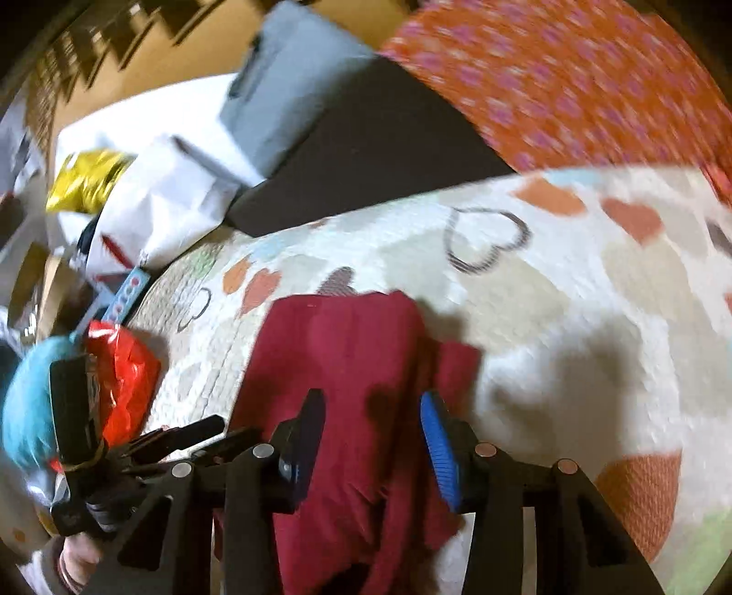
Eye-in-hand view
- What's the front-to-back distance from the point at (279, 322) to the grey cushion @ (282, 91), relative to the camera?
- 3.7 inches.
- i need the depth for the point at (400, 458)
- 5.7 inches.
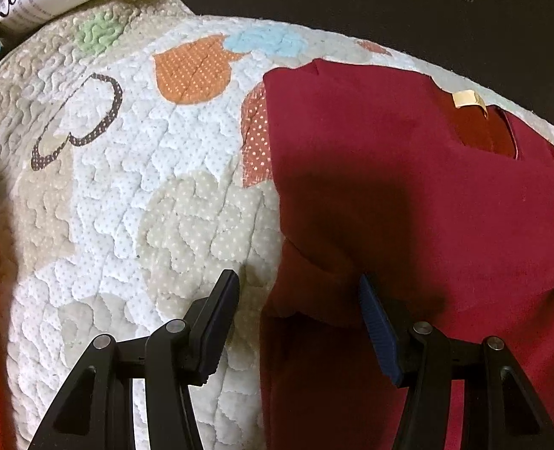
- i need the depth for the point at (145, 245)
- 5.6 inches.
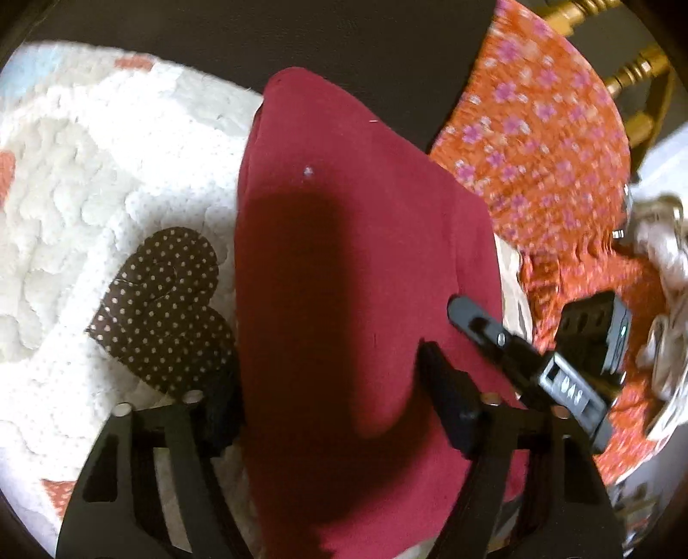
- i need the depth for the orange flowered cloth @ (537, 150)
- 10.7 inches.
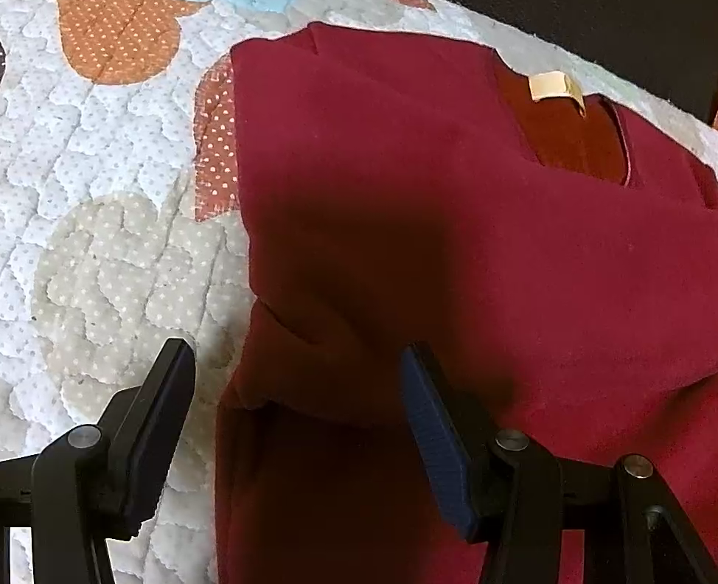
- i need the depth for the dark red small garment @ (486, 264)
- 6.7 inches.
